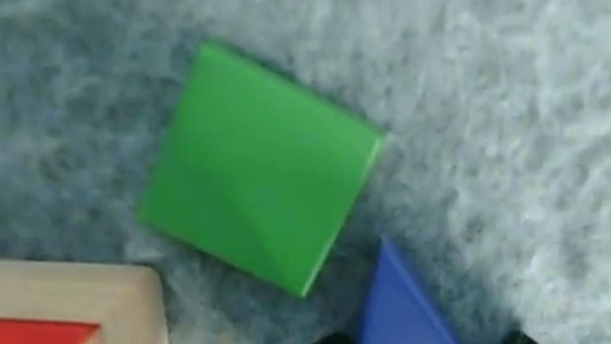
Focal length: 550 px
What gripper opening do I need for the green square in cm? A rough figure will do. -> 3 cm
Tell me the distance from the viewpoint to the green square. Answer in cm. A rough figure will do. -> 10 cm
